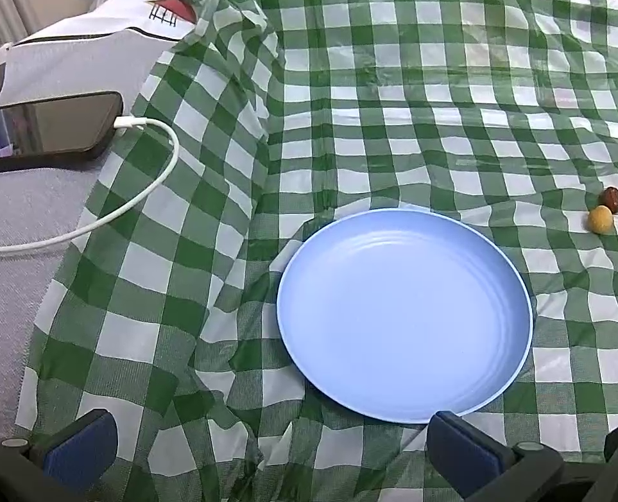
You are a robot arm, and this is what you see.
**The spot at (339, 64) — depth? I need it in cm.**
60.8 cm

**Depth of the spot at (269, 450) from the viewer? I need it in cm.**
29.0 cm

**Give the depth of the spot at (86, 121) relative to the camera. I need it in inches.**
11.9 in

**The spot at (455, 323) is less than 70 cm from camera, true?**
yes

